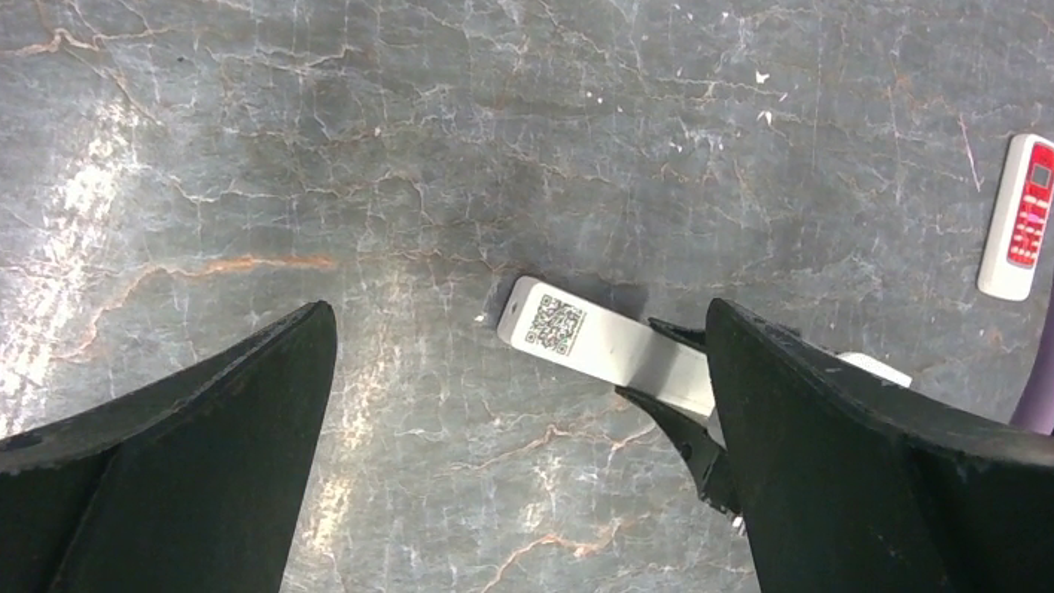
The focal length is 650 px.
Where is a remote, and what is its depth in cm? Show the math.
Location: (1027, 184)
Edges: (1002, 299), (1039, 138)
Apparent span = √((1039 - 1002)² + (299 - 138)²) = 165 px
Physical span ≈ 13.3 cm
Depth = focal length × physical span / apparent span = 650 × 13.3 / 165 = 52.4 cm
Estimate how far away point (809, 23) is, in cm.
40.7
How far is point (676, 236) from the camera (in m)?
0.381
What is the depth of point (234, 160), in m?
0.272
